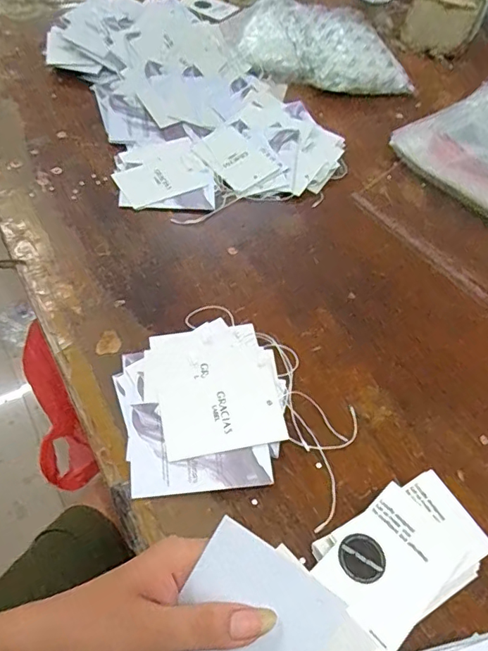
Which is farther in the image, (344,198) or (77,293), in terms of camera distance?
(344,198)

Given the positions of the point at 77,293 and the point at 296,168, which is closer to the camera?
the point at 77,293

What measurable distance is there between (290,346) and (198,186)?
0.22 m

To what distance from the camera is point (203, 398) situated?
1.264ft

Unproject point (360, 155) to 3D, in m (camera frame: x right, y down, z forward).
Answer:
(0.143, -0.208, 0.631)

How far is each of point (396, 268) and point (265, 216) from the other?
14.8cm

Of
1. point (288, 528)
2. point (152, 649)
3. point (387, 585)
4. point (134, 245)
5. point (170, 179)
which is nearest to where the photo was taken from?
point (152, 649)

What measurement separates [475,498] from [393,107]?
0.56 m

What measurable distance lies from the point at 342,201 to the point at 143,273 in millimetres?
245

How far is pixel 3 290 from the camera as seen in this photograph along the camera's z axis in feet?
4.54

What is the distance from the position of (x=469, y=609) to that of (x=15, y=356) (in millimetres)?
1161

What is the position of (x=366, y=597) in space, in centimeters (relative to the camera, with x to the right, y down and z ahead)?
(7.3, 16.2, 29.6)

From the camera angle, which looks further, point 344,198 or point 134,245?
point 344,198

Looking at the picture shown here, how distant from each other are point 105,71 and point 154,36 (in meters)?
0.08

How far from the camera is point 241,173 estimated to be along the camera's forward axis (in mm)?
573

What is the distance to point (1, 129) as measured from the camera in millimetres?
601

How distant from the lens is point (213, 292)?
1.553 ft

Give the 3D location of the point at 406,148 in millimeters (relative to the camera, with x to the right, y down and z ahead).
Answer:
(196, -214, 622)

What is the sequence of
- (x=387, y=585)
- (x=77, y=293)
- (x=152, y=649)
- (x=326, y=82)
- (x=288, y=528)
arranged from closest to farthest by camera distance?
(x=152, y=649), (x=387, y=585), (x=288, y=528), (x=77, y=293), (x=326, y=82)

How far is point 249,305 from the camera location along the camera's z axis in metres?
0.47

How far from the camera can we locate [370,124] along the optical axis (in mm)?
680

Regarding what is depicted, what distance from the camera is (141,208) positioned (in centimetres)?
53.8

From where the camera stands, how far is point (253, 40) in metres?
0.74
